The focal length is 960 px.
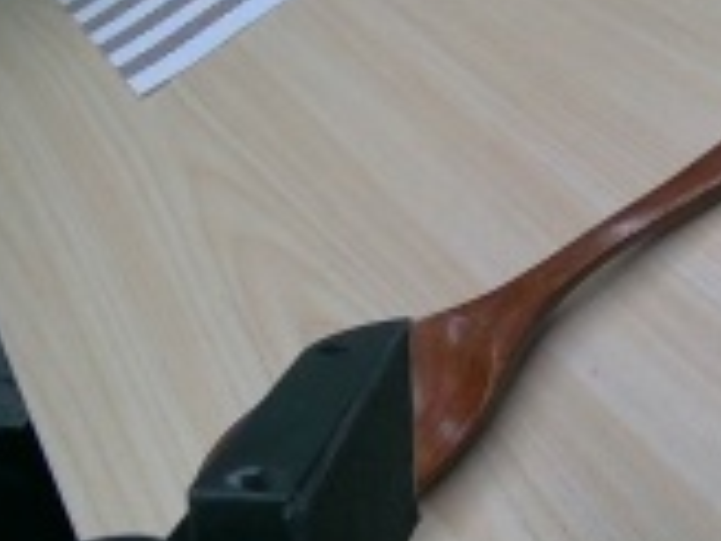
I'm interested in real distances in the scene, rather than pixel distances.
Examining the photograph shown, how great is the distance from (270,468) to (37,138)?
0.989ft

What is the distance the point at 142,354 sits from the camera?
0.850ft

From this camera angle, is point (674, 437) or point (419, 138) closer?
point (674, 437)

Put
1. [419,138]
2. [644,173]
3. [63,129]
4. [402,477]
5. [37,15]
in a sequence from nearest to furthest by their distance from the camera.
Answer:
1. [402,477]
2. [644,173]
3. [419,138]
4. [63,129]
5. [37,15]

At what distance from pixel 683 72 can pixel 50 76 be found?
23.7 centimetres

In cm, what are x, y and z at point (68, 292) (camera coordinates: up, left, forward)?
(-0.7, 7.8, 29.1)

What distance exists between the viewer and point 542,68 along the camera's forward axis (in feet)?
0.86

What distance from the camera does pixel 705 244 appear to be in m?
0.20

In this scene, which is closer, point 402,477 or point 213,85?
point 402,477

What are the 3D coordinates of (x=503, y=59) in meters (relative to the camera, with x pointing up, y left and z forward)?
(0.060, -0.041, 0.270)

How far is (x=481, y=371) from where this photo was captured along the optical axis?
195 millimetres

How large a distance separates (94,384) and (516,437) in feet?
0.39

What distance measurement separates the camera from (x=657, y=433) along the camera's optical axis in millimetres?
177

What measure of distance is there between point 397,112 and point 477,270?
0.07 metres

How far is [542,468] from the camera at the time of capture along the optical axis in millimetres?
184

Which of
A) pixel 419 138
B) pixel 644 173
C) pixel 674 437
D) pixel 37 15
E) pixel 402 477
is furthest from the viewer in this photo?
pixel 37 15

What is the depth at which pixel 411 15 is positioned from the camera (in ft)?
1.00

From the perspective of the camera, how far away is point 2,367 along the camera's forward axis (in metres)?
1.44

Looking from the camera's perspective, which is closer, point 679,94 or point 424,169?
point 679,94

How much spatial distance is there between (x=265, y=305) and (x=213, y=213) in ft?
0.15

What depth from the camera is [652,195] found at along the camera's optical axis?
0.20 metres

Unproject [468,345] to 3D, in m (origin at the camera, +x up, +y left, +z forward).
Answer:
(-0.016, -0.023, 0.199)

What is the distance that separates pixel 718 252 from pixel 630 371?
0.111 feet
